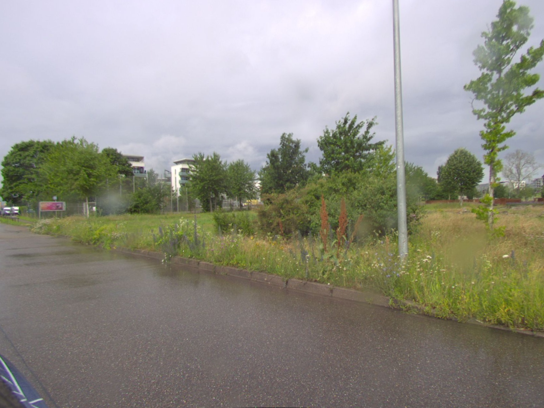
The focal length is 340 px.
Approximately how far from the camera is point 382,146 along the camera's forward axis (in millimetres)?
15740

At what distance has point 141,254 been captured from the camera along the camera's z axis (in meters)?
11.0

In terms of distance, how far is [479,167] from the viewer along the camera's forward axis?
4200 cm

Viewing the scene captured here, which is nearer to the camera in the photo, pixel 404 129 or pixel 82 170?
pixel 404 129

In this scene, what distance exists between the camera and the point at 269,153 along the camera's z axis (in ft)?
124

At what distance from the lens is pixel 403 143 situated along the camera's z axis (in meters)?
6.04

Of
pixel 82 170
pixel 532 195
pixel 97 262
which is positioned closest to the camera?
pixel 97 262

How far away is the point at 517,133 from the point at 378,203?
3.19m

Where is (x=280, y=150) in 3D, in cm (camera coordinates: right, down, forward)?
(100, -610, 3997)

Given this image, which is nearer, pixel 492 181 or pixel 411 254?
pixel 411 254

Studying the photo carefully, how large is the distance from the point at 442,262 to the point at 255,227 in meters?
7.14

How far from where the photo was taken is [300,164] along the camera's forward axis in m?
38.8

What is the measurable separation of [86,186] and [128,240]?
22.8 metres

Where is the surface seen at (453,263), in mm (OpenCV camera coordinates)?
(3176, 1006, 5884)

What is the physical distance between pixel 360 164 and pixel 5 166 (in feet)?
227

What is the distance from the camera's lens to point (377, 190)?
366 inches

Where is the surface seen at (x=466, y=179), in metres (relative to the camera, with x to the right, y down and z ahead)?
(24.51, -2.96, 42.35)

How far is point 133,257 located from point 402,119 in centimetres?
921

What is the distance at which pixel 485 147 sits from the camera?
7.42 m

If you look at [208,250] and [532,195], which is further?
[532,195]

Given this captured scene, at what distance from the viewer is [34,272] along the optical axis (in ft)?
26.8

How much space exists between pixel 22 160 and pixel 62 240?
2168 inches

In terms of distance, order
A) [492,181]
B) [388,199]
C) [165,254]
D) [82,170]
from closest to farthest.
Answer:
1. [492,181]
2. [388,199]
3. [165,254]
4. [82,170]
